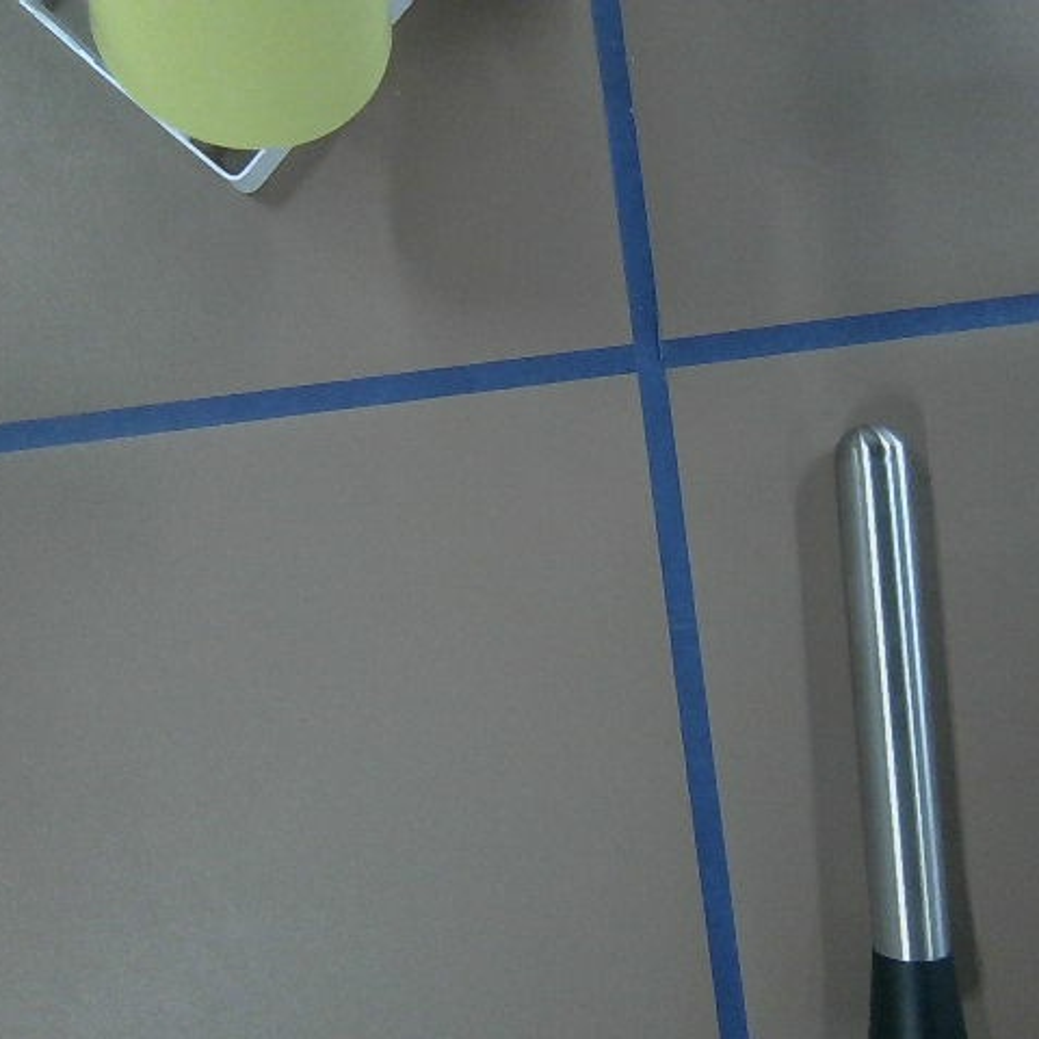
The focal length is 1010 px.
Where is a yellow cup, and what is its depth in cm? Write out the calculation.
Position in the image: (239, 74)
Opposite edges: (115, 74), (382, 74)
Apparent size = 382 - 115 = 267 px
True size ≈ 6.4 cm
Distance from the camera = focal length · true size / apparent size = 1010 · 6.4 / 267 = 24.2 cm
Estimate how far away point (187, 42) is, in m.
0.227
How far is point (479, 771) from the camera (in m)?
0.348
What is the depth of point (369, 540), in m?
0.346
